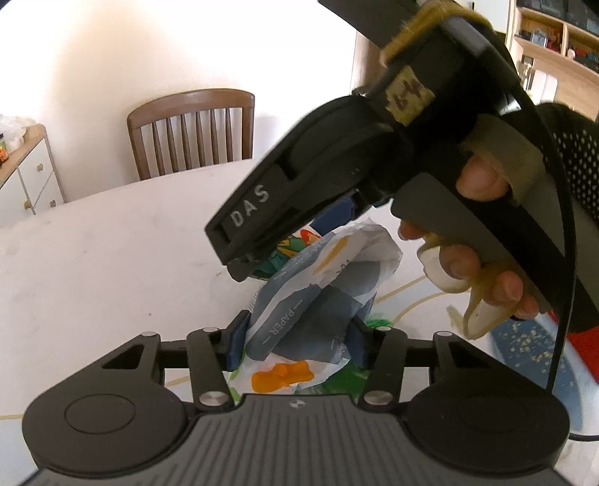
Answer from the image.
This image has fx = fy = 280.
Between the spot at (140,50) and the spot at (186,142), which is further from where the shot was taken?
The spot at (186,142)
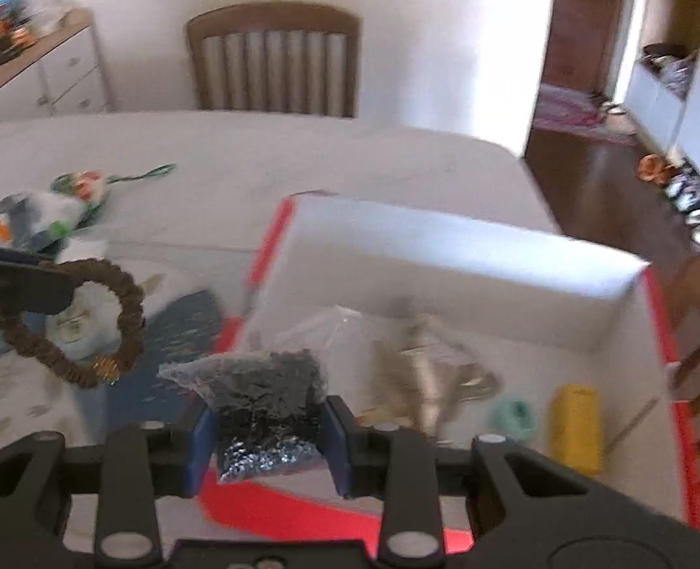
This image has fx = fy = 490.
Between the spot at (247,106) and the spot at (475,322), which is further from where the shot was taken?
The spot at (247,106)
